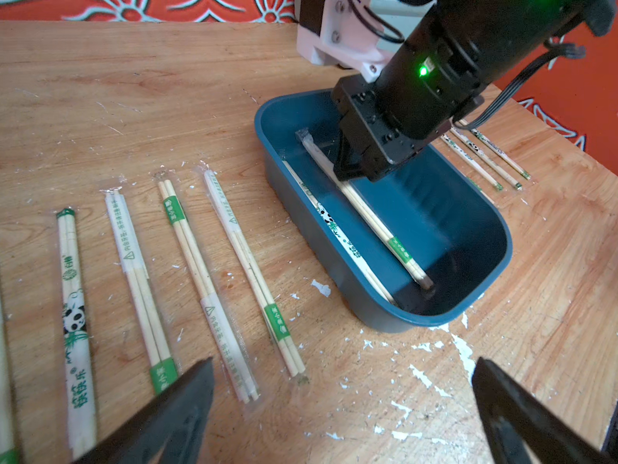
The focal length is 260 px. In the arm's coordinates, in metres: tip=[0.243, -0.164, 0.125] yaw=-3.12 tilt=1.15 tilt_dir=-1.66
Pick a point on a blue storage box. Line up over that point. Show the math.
Blue storage box: at (433, 208)
Where the gripper would land: (303, 405)
Offset right in the picture ≈ 0.131 m
Offset up in the picture ≈ 0.176 m
Picture right, in the arm's axes = (cos(yaw), sin(yaw)) = (cos(-3.12), sin(-3.12)) = (-1.000, -0.022)
Picture up, in the arm's axes = (-sin(yaw), cos(yaw)) = (0.022, -1.000)
Move = offset right × picture right + offset up × picture up = 0.131 × (-1.000, -0.022) + 0.176 × (0.022, -1.000) = (-0.127, -0.179) m
Target = tip + move = (0.243, -0.164) + (-0.127, -0.179) = (0.116, -0.343) m
Distance to move = √((-0.127)² + (-0.179)²) = 0.219 m
Lined up before moving (within 0.02 m)? 0.219 ≥ 0.02, so no
